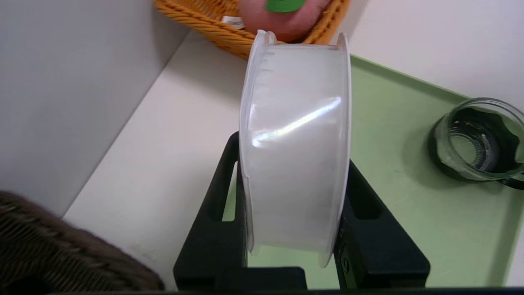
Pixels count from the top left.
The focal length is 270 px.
Q: How long would the white container be if I held it up to a ruler in cm? Just the number.
A: 11.4
Q: will need to grip the white container, how wide is it
In cm, please. Just the number.
A: 5.0
Q: Quick check: how far is the tray located at <457, 216> from the white container located at <295, 107> in cm? Just the number.
A: 24.5
Q: farther from camera: the white container or the tray?
A: tray
